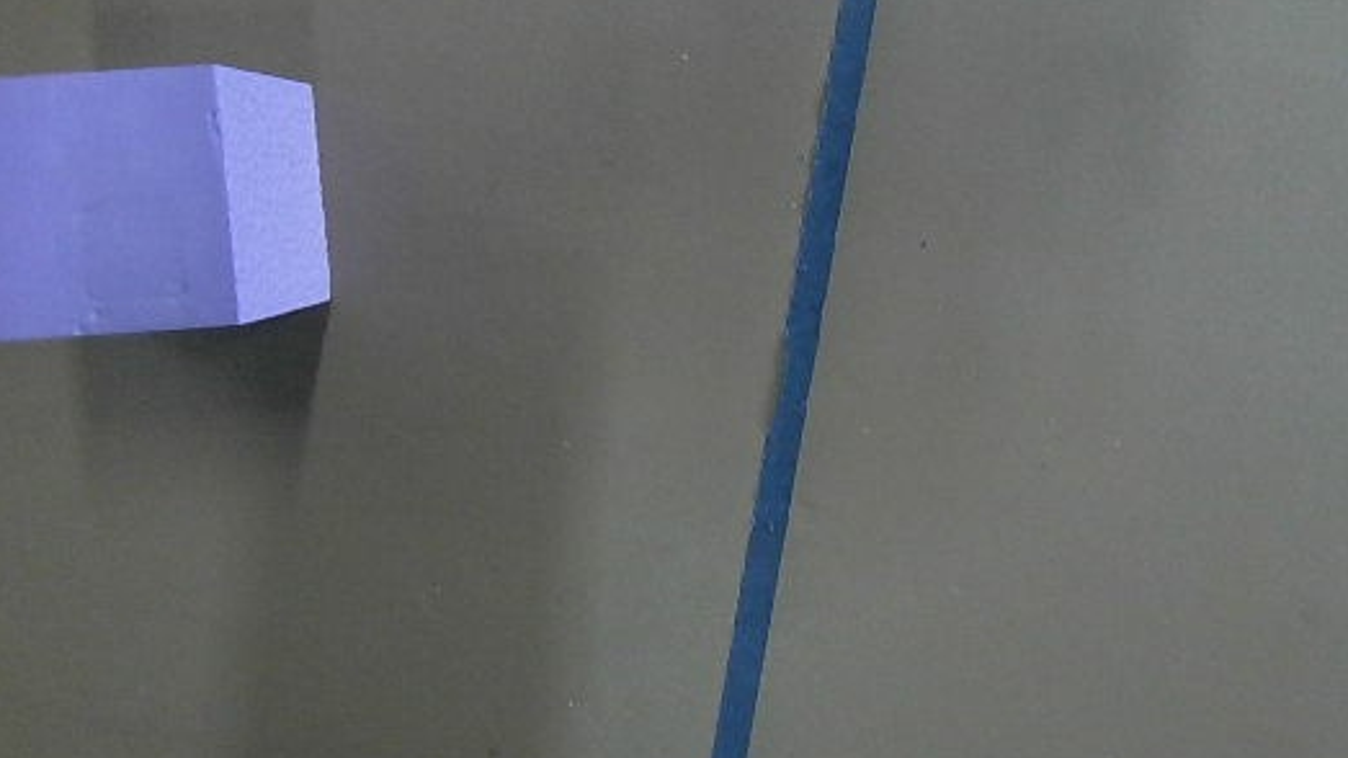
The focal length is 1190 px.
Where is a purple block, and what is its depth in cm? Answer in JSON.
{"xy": [145, 199], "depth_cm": 27.4}
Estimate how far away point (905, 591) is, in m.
0.34
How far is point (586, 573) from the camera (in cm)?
34.1
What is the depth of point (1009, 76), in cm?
33.6
